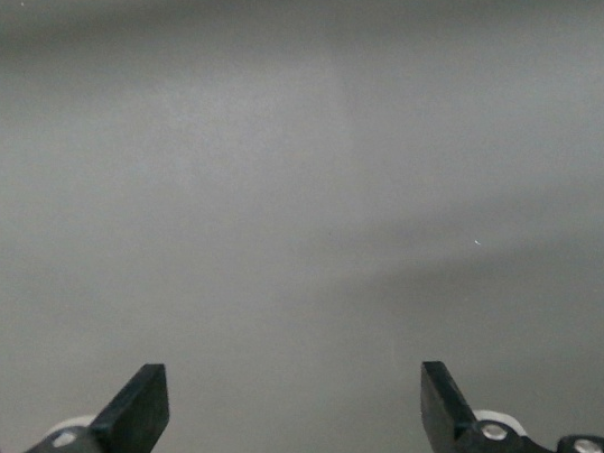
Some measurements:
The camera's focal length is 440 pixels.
nearest to cam (pixel (43,317)|pixel (566,31)) = Pixel (566,31).
measured depth of pixel (96,80) = 54 centimetres.
camera range to pixel (99,312) = 59 centimetres.
camera range to pixel (262,48) = 53 centimetres.
viewer distance to pixel (316,89) = 53 centimetres.
